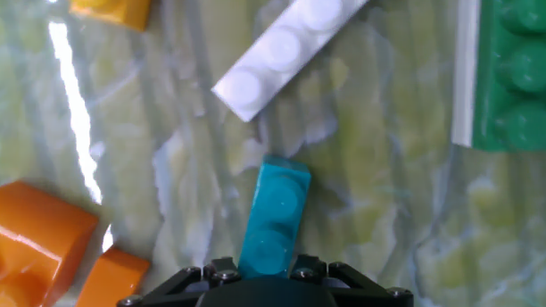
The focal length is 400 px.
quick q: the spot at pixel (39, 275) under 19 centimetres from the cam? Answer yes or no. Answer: no
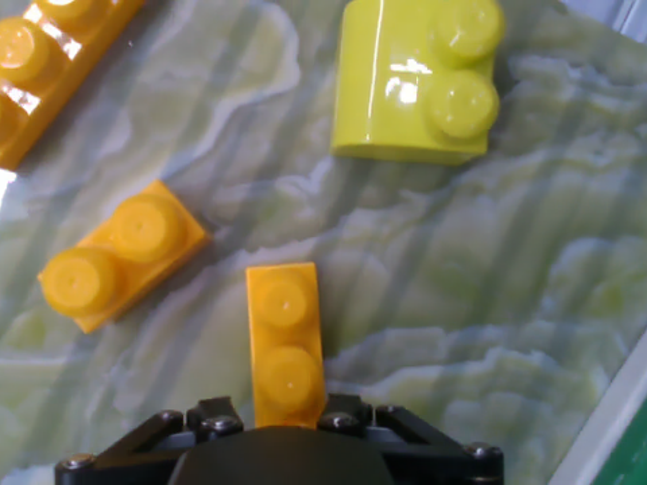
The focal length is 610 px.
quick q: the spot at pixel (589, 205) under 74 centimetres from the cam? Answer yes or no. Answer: yes
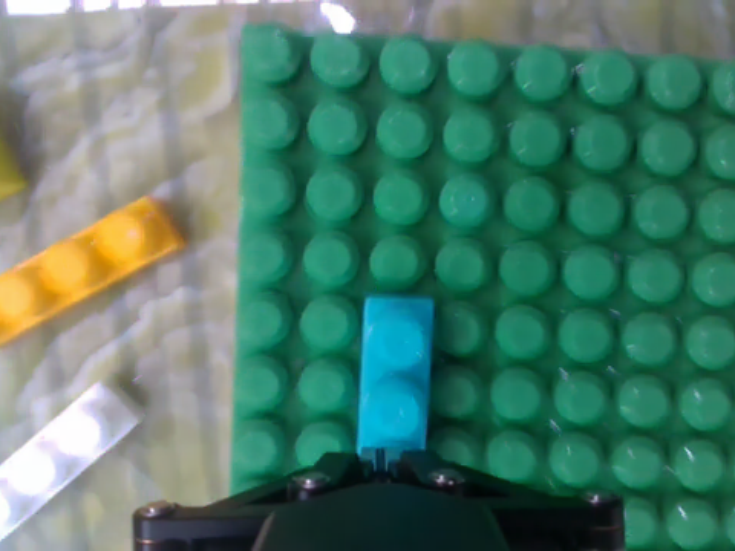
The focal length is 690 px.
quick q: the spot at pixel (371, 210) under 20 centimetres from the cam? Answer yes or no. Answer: no
